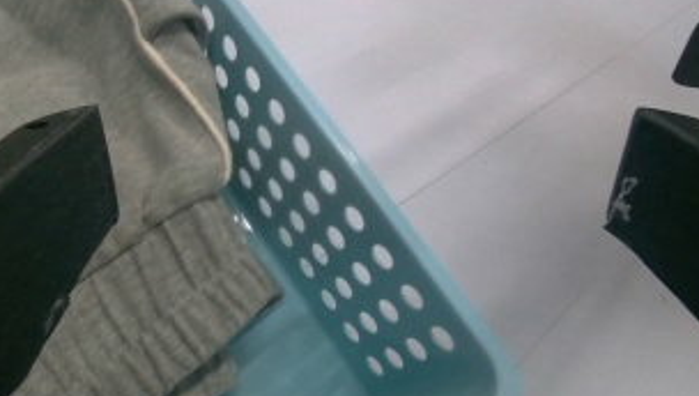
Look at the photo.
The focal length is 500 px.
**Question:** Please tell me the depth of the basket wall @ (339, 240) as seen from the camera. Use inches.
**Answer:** 6.7 inches.

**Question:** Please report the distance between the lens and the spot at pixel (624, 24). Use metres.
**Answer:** 0.406 metres.

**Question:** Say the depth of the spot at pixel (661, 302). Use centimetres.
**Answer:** 28.5 centimetres.

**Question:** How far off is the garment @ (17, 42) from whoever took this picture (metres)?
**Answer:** 0.172 metres.

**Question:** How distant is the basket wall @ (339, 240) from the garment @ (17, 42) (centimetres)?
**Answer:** 13.7 centimetres.

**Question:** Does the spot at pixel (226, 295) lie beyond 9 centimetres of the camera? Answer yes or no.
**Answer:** Yes.

